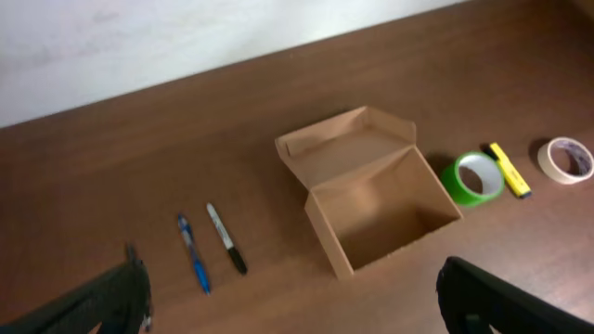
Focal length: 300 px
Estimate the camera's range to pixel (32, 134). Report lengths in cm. Depth: 57.0 cm.
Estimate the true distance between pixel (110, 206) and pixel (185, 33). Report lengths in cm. Close to 33.8 cm.
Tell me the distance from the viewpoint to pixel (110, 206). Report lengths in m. It's 0.525 m away.
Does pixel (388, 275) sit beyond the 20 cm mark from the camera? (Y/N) Y
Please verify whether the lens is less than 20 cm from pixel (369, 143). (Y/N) N
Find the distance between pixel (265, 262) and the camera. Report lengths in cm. Roughly 50.2 cm from the viewpoint.
